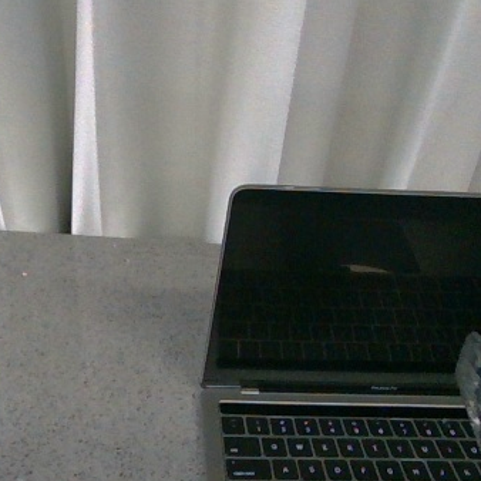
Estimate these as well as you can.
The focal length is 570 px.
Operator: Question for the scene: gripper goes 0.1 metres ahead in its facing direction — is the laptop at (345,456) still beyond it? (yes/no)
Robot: yes
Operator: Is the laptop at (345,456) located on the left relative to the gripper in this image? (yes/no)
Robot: no
